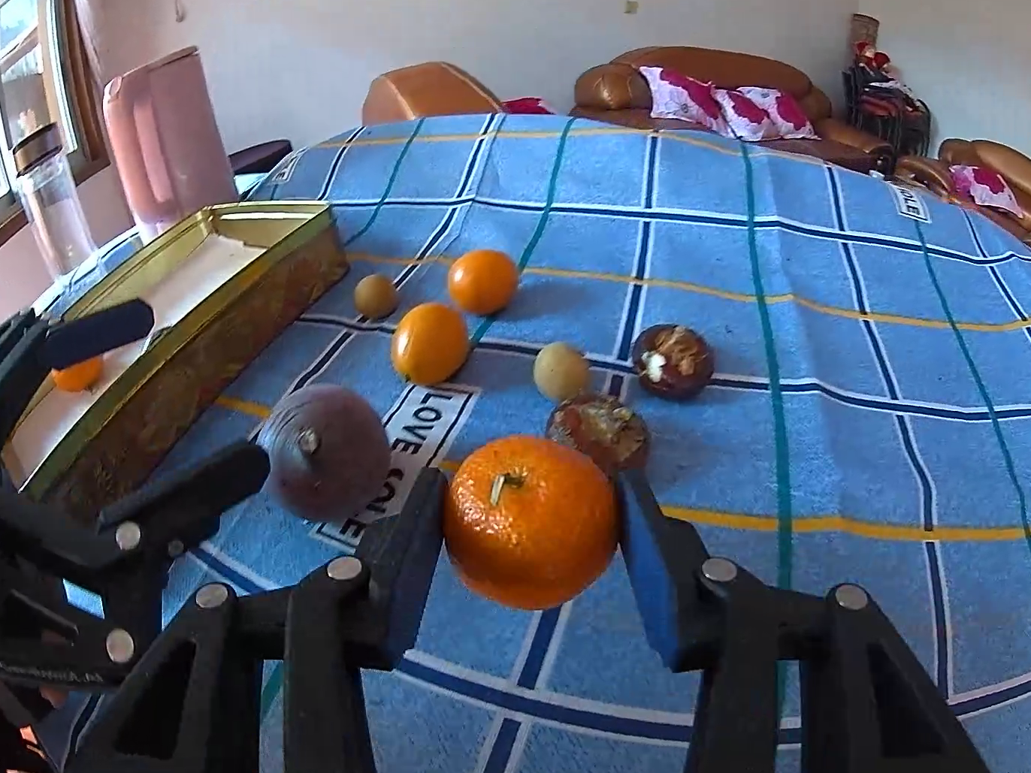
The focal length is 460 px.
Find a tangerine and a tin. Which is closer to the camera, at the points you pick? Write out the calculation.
Tangerine: at (529, 519), depth ~ 9.5 cm
Tin: at (259, 211), depth ~ 32.8 cm
Comparison: 9.5 < 32.8
Closer: tangerine
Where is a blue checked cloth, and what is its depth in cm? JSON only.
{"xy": [823, 370], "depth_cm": 20.5}
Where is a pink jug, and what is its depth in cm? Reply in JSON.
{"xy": [161, 145], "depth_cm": 31.6}
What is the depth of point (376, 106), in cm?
140.6
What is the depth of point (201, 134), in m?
0.362
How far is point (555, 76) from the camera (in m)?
2.321
